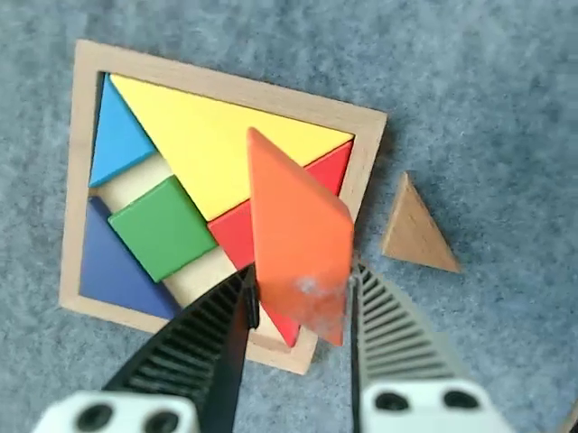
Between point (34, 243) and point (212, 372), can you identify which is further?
point (34, 243)

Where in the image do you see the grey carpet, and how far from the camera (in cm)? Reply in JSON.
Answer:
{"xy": [489, 108], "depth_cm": 15.2}

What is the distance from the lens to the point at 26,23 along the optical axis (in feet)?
0.532

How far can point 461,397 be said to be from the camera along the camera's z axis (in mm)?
75

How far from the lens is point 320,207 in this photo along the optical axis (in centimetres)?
10.9

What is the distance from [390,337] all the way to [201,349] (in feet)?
0.140

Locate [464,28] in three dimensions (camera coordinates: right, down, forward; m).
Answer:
(0.062, -0.067, 0.145)

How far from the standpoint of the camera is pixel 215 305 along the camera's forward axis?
108 millimetres

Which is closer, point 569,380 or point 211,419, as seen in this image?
point 211,419

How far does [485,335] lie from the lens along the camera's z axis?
18.1 centimetres

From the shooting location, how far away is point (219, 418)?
8.6 centimetres

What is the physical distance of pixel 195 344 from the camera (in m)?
0.093

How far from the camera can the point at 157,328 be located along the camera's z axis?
18.9cm

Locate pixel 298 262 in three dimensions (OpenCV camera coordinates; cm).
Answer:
(0.3, 1.3, 11.8)

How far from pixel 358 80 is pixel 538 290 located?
115 mm

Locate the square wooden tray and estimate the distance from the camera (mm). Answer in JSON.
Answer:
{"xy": [236, 87], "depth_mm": 152}

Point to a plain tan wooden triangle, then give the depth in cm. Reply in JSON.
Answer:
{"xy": [416, 236], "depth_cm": 16.2}

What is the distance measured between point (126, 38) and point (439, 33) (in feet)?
0.387

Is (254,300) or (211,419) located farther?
(254,300)

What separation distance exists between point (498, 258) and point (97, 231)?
170mm
